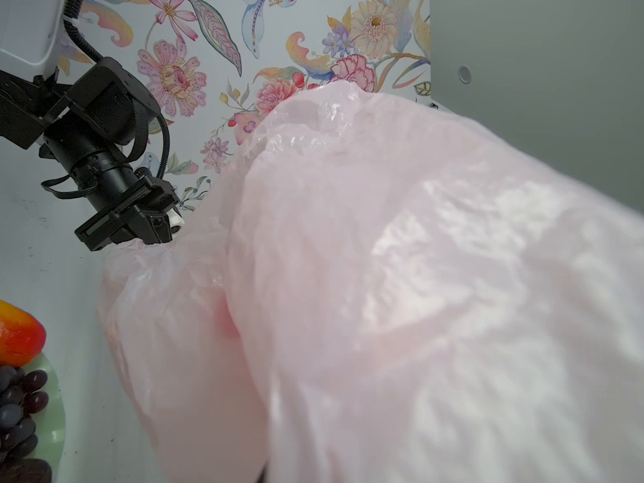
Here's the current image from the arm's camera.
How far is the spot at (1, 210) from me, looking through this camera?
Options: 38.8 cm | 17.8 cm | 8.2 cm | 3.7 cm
38.8 cm

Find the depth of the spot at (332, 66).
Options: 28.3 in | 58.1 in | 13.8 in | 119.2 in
28.3 in

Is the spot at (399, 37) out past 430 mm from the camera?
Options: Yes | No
Yes

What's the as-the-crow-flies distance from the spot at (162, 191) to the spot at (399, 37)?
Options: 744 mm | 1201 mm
744 mm

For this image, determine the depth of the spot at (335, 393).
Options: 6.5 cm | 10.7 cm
10.7 cm

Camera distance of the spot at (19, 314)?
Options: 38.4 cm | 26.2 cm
26.2 cm

